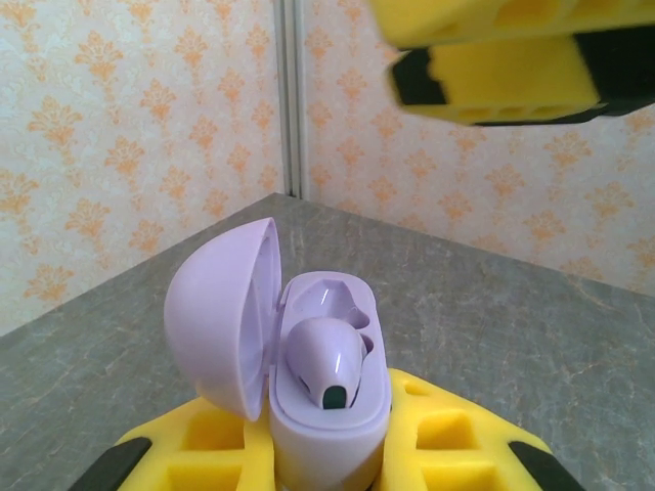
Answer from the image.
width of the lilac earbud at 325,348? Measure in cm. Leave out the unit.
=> 1.3
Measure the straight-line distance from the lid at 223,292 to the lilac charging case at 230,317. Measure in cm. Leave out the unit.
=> 0.5
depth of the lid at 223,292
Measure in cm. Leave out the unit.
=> 6.2
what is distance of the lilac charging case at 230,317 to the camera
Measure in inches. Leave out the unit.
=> 2.3
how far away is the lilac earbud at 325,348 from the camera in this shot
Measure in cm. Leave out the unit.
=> 6.3
